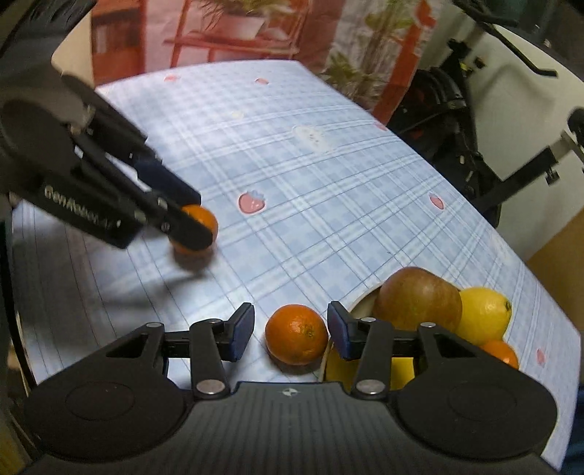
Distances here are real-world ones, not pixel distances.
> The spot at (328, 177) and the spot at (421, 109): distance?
39.4 in.
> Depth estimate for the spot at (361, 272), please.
8.5 in.
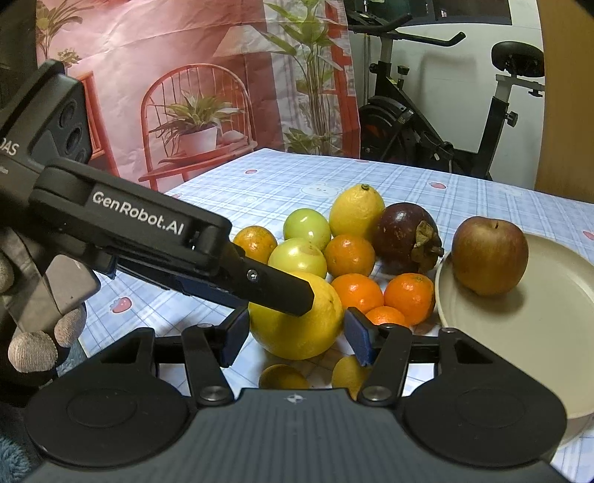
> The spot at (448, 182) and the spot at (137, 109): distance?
35.7 in.
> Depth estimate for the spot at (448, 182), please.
15.5 in.
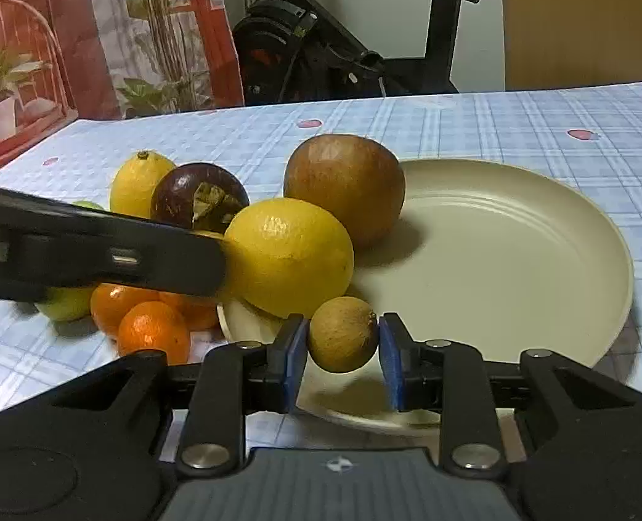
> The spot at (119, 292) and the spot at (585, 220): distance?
9.6 in.
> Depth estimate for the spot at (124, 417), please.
2.6 in.
